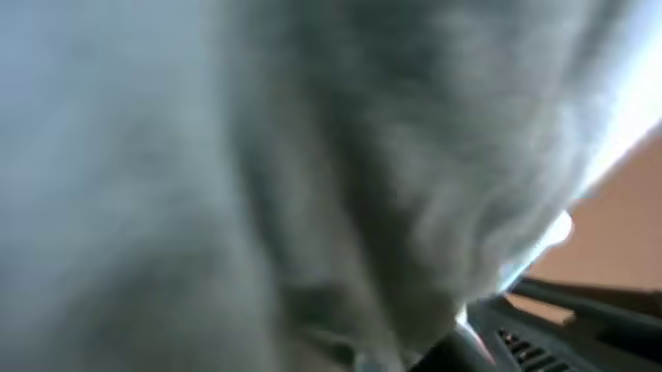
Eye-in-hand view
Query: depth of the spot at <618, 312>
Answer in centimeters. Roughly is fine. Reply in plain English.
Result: Roughly 14 centimeters from the viewpoint.
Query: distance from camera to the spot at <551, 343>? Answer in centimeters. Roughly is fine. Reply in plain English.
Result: Looks like 13 centimeters.
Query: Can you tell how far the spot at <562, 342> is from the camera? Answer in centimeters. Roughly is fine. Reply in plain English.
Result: Roughly 13 centimeters from the viewpoint.
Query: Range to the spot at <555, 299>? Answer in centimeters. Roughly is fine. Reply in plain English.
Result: I'd estimate 15 centimeters.
